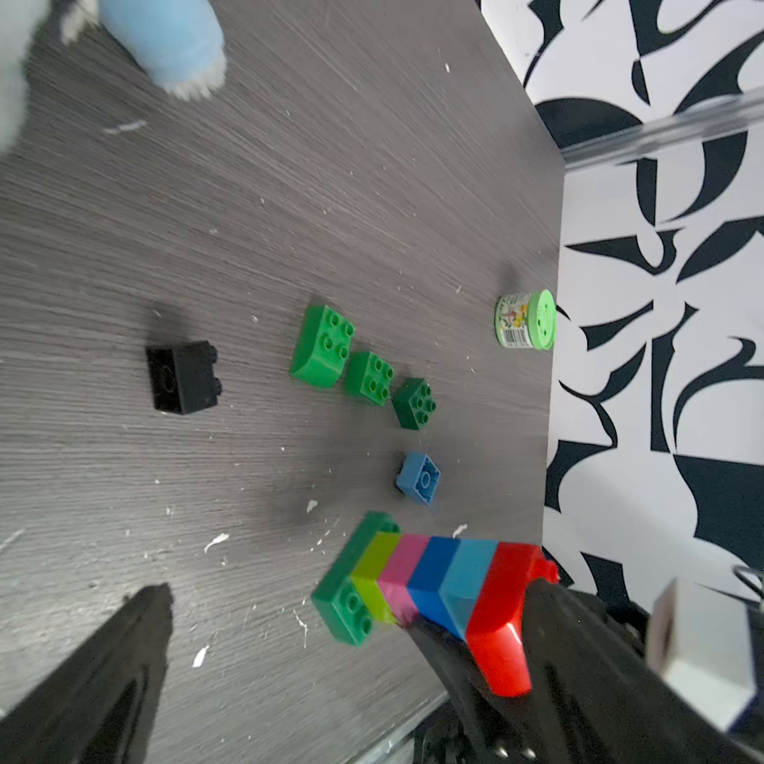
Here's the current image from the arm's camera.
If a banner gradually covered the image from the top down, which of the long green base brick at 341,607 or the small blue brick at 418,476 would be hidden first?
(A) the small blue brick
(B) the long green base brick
A
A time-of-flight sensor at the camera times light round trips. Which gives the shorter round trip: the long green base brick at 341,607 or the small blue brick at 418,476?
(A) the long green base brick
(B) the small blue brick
A
